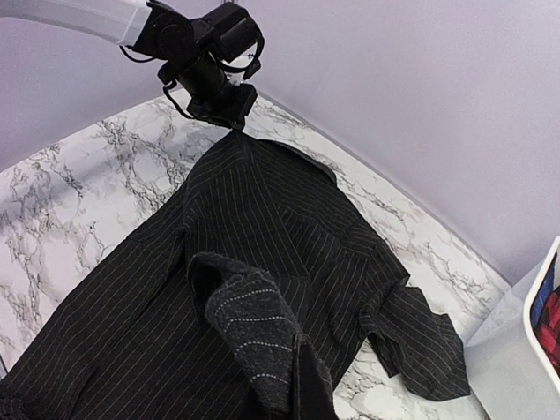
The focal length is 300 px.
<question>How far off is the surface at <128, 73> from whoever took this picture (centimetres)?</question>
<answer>58.8 centimetres</answer>
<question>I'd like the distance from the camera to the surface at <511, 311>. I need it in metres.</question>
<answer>0.306 metres</answer>
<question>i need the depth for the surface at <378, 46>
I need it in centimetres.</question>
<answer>48.8 centimetres</answer>
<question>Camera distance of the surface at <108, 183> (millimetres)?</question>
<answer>451 millimetres</answer>
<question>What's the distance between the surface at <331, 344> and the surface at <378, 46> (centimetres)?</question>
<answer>50.4 centimetres</answer>
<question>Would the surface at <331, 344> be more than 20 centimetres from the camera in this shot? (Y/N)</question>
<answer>Y</answer>
